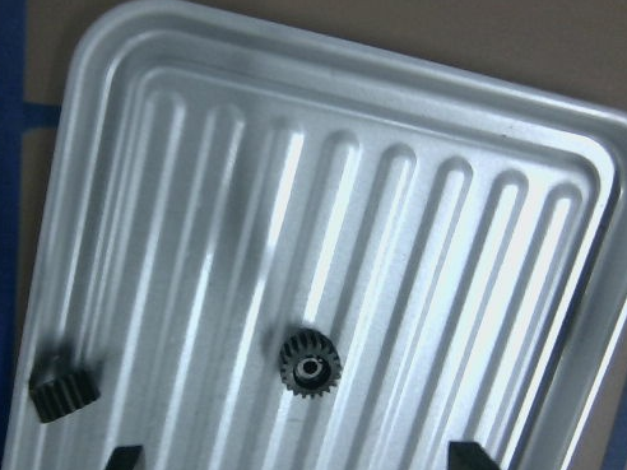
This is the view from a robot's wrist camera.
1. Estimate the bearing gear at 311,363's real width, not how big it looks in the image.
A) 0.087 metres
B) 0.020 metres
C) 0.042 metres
B
